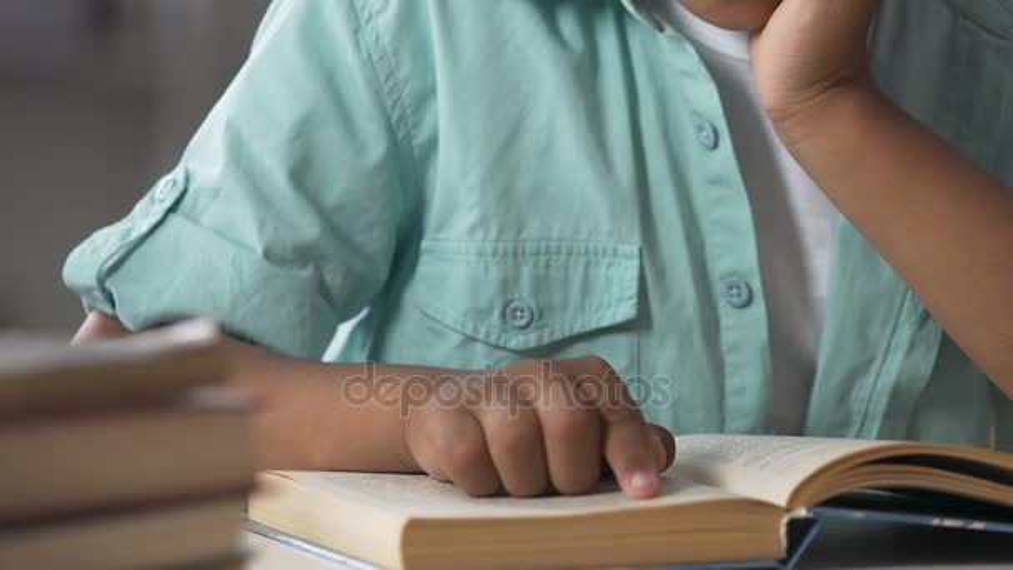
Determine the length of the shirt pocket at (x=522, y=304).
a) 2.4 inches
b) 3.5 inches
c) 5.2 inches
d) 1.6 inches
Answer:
b
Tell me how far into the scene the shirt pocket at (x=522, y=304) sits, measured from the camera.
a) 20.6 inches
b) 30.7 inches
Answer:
b
